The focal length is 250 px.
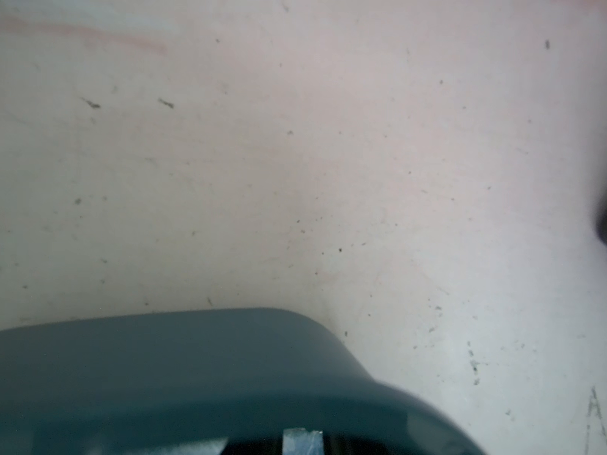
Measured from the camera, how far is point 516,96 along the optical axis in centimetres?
11.4

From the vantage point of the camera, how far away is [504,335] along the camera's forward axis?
12.1 centimetres

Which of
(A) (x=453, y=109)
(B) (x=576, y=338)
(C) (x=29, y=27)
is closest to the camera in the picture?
(C) (x=29, y=27)

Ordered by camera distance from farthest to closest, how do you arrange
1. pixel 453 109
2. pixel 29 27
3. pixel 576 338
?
pixel 576 338, pixel 453 109, pixel 29 27

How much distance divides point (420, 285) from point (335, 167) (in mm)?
60

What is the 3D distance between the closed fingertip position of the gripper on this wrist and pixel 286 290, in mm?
27

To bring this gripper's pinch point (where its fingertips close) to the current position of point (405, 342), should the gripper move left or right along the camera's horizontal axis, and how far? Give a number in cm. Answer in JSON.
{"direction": "right", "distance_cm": 4.4}

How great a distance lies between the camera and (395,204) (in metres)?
0.105

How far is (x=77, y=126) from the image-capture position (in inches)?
3.25

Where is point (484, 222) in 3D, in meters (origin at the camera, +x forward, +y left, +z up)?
(0.114, -0.081, 0.002)

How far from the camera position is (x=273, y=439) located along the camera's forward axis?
7.9 centimetres

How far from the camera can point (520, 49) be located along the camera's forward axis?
11.3 cm

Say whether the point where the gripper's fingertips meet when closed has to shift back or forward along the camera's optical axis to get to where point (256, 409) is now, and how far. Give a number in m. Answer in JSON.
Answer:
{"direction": "back", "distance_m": 0.039}

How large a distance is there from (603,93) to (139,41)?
0.675 ft

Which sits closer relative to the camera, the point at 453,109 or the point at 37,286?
the point at 37,286

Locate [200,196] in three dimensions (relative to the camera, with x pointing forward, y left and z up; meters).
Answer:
(0.091, 0.037, 0.010)

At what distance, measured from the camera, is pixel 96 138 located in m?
0.084

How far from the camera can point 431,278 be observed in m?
0.111

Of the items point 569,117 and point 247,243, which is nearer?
point 247,243

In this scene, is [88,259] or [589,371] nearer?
[88,259]

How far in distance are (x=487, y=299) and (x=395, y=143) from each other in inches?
3.14

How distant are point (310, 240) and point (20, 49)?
10.9cm

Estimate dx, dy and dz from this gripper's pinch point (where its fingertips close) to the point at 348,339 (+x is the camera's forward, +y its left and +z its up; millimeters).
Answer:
(10, -18, 6)

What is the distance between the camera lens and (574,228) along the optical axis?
125mm

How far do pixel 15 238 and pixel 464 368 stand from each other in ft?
0.587

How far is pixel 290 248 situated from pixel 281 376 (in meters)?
0.043

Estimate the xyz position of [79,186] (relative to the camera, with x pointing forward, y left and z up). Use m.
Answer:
(0.084, 0.074, 0.013)
